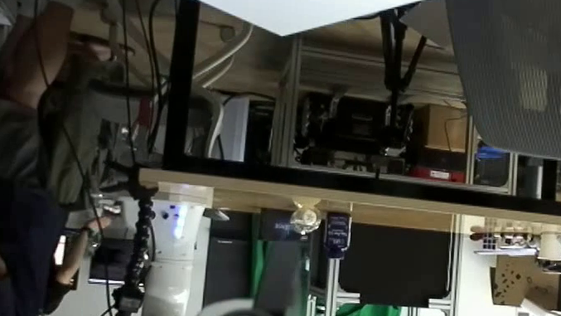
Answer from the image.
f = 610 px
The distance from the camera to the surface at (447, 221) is 1.53 m.
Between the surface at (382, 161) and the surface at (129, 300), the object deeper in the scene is the surface at (382, 161).
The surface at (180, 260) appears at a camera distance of 1.54 m.
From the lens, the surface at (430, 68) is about 2.86 m away.
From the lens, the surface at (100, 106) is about 2.19 m away.
